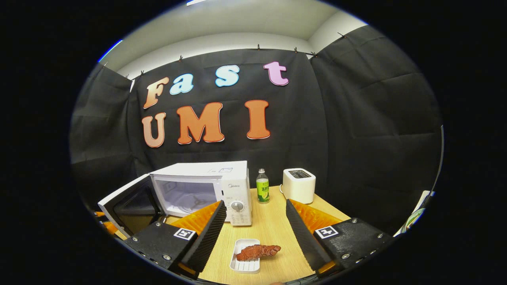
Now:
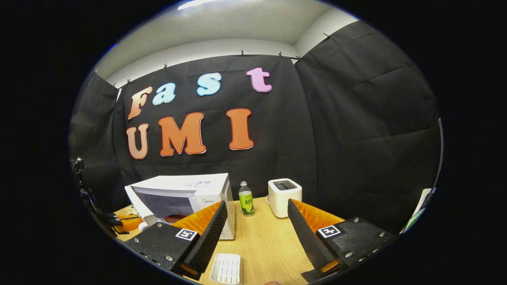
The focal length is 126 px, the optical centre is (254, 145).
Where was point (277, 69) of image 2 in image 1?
[293, 64]
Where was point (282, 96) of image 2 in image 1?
[298, 90]
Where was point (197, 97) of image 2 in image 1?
[215, 88]
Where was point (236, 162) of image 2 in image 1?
[253, 151]
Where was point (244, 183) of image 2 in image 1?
[262, 171]
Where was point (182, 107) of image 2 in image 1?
[200, 97]
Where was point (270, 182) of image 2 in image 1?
[285, 171]
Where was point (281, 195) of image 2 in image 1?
[296, 183]
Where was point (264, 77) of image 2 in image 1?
[281, 71]
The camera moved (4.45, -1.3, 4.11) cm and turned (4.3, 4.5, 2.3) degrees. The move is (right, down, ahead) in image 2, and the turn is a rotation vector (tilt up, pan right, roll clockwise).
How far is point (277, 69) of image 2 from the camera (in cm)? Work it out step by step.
In image 1: (293, 64)
Lens distortion: too large to triangulate
Depth ~ 91.0 cm
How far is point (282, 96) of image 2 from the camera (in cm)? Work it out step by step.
In image 1: (298, 90)
Lens distortion: too large to triangulate
Depth ~ 88.0 cm
